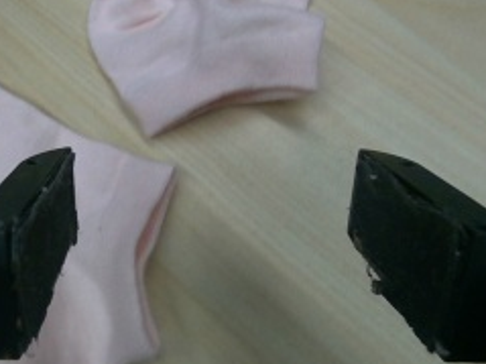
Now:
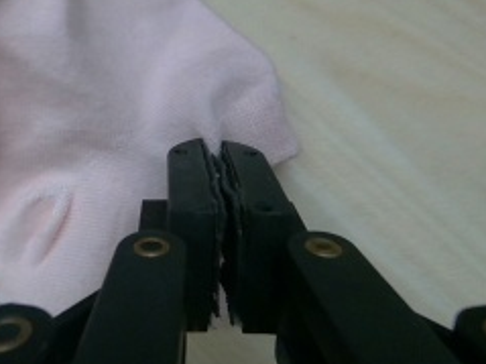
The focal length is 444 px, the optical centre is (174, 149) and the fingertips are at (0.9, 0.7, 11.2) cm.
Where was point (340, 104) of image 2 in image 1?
[380, 18]
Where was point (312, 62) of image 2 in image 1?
out of view
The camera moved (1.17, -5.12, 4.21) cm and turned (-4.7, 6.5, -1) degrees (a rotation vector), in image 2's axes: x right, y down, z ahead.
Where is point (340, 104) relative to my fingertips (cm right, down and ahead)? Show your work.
Same point in image 1: (380, 18)
Lens distortion: small
Corrected for the turn = (380, 18) rotated by (4.7, -6.5, 1) degrees = (329, -13)
Disparity in y = -13 − 104 = -117 px
Pixels from centre = -13 − 149 = -162 px
Depth = (focal length × move down − pixels from centre × move ahead) ÷ disparity = (444 × (-5.12) − (-162) × 4.21) ÷ (-117) = (-2273.28 − (-682.02)) ÷ (-117) = -1591.26 ÷ (-117) = 13.6 cm
Right of the camera = (x − centre x) × depth ÷ focal length = (340 − 174) × 13.6 ÷ 444 = 5.1 cm
Down from the camera = (y − centre y) × depth ÷ focal length = (104 − 149) × 13.6 ÷ 444 = -1.4 cm
Offset = (right, down, depth) − fingertips = (5.1, -1.4, 13.6) − (0.9, 0.7, 11.2) = (4.2, -2.1, 2.4) cm
Between the fingers? no
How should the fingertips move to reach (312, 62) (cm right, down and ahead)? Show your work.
Same point in image 1: out of view, so can't triangulate
Depth ≈ 13.8 cm
Right of the camera = (x − centre x) × depth ÷ focal length = (312 − 174) × 13.8 ÷ 444 = 4.3 cm
Down from the camera = (y − centre y) × depth ÷ focal length = (62 − 149) × 13.8 ÷ 444 = -2.7 cm
Offset = (right, down, depth) − fingertips = (4.3, -2.7, 13.8) − (0.9, 0.7, 11.2) = (3.4, -3.4, 2.6) cm
Between the fingers? no
